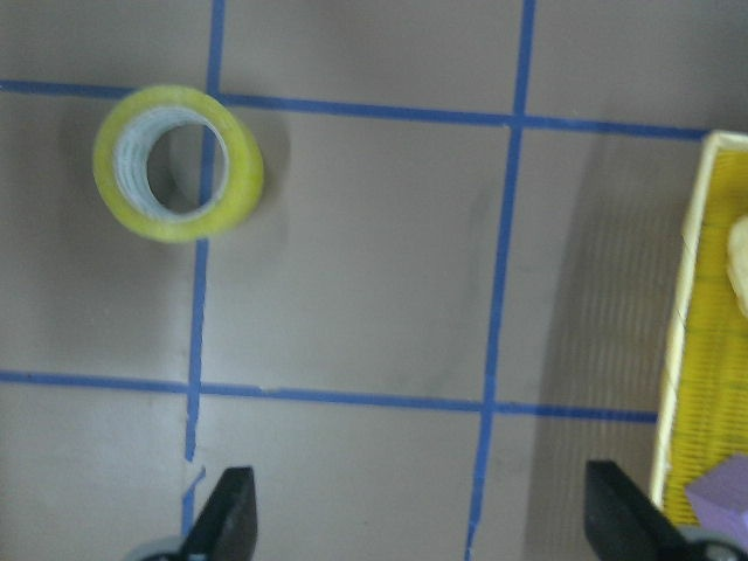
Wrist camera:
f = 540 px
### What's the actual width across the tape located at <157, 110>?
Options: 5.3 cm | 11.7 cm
11.7 cm

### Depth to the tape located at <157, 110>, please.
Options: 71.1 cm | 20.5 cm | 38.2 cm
38.2 cm

